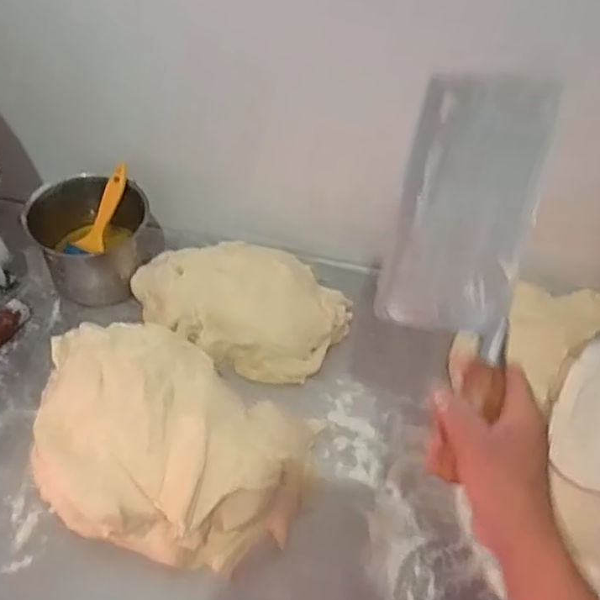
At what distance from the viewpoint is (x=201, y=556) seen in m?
0.568

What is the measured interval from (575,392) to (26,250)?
2.374ft

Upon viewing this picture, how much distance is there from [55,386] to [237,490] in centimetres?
22.9

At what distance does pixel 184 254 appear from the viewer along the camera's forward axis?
2.476 ft

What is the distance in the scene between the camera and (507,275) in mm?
406

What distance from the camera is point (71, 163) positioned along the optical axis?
943 mm

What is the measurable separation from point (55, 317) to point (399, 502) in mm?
499

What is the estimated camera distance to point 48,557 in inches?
22.11

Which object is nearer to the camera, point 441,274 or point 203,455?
point 441,274

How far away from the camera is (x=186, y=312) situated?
0.718 meters

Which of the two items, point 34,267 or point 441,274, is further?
point 34,267

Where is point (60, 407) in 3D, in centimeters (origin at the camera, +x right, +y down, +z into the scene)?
(-24.1, 10.9, 56.2)

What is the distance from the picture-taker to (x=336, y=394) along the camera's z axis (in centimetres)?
72.1

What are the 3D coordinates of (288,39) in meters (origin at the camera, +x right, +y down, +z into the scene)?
(-0.021, -0.423, 0.993)

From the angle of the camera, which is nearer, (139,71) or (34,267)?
(34,267)

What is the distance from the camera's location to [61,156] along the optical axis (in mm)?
932

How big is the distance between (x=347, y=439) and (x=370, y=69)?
0.655 m

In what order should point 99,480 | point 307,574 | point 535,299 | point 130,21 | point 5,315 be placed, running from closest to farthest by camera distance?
point 99,480 < point 307,574 < point 5,315 < point 535,299 < point 130,21

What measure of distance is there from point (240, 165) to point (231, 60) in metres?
0.166

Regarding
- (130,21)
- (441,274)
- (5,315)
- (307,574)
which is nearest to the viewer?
(441,274)

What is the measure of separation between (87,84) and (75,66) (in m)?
0.029

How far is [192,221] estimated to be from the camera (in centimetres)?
103.6

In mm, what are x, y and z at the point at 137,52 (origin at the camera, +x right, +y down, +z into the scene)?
(-255, -382, 927)
